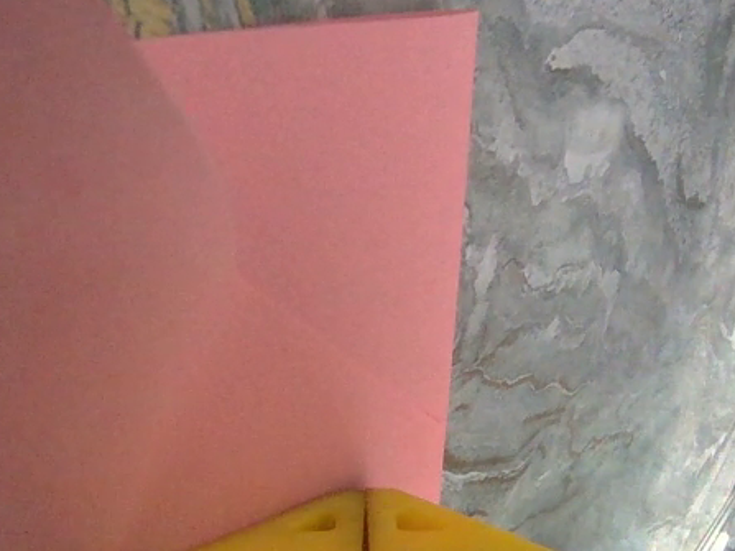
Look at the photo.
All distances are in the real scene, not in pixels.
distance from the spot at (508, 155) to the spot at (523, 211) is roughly 1.3 centimetres
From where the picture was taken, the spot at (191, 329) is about 6.2 centimetres away.
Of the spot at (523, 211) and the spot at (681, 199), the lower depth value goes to the spot at (523, 211).
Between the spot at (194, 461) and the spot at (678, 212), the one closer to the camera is the spot at (194, 461).
